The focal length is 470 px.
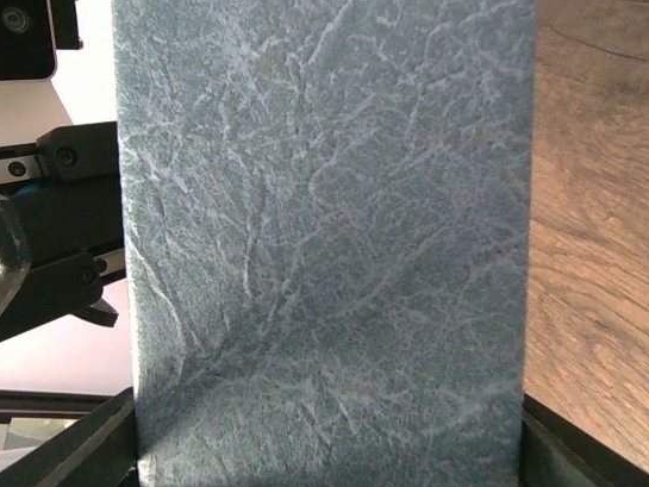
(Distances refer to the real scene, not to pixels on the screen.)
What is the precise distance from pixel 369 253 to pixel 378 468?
1.43 inches

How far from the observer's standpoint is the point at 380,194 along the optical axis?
0.245 ft

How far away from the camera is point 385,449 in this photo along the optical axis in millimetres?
77

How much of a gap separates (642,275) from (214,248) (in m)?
0.263

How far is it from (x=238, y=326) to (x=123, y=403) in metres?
0.028

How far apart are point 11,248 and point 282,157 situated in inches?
2.53

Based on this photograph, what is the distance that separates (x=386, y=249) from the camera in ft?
0.247

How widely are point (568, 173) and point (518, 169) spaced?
0.267 m

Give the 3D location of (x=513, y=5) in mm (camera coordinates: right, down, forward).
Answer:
(29, -37, 72)

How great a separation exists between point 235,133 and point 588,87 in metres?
0.311

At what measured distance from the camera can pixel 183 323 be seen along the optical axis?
0.249 feet

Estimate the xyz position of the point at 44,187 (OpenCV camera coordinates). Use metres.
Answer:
(-0.110, -0.022, 0.179)

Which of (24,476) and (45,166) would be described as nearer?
(24,476)

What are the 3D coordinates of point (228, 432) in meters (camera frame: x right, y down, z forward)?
(-0.016, 0.032, 0.077)

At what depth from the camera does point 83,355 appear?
0.718 meters

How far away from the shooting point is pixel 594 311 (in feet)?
0.895

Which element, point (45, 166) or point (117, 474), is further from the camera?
point (45, 166)

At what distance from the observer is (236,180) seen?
74 millimetres

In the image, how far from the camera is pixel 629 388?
0.816 ft

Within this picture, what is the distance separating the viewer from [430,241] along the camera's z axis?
0.247ft

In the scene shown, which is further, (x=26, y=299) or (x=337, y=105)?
(x=26, y=299)
